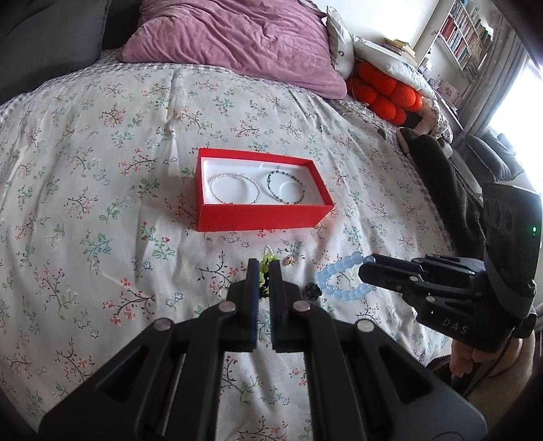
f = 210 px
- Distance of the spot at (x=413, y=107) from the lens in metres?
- 0.704m
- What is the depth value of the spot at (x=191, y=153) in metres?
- 0.310m
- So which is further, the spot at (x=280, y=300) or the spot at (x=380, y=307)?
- The spot at (x=380, y=307)
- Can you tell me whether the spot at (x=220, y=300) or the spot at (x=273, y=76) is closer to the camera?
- The spot at (x=220, y=300)
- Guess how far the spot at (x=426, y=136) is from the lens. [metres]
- 0.512m
